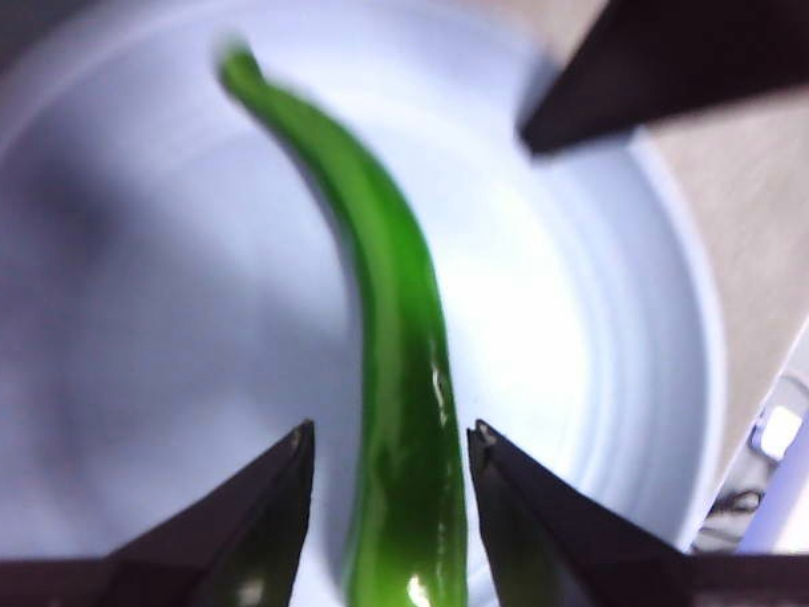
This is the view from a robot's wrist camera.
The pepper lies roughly 85 mm from the fingertips.
